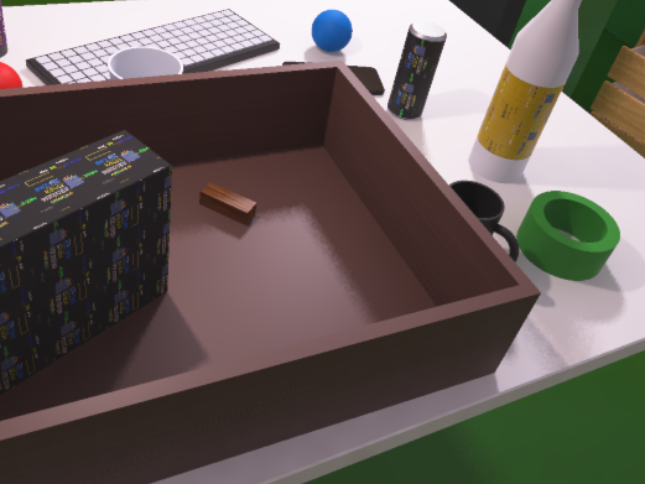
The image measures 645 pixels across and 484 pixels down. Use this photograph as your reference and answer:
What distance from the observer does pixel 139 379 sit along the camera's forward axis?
24.00 inches

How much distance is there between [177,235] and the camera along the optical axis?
74.5cm

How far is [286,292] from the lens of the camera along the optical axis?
28.12 inches

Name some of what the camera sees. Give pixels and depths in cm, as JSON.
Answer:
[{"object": "ball", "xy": [332, 30], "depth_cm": 106.1}, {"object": "keyboard", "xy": [182, 37], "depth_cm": 102.9}, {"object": "can", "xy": [416, 69], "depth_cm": 94.1}]

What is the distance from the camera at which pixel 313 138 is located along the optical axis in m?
0.904

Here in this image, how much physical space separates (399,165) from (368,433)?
292 mm

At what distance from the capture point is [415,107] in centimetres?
98.3

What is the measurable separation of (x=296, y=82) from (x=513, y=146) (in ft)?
0.958

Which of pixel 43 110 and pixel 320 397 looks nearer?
pixel 320 397

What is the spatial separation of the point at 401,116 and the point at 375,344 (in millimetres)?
524

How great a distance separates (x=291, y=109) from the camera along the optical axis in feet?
2.799

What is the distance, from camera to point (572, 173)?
3.195 feet

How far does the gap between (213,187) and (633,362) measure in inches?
48.97

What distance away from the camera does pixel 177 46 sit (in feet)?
3.308

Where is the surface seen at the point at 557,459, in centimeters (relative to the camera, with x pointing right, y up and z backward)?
(46.9, -43.4, -140.0)

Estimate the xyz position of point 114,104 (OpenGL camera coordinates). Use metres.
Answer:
(-0.228, 0.151, -0.740)
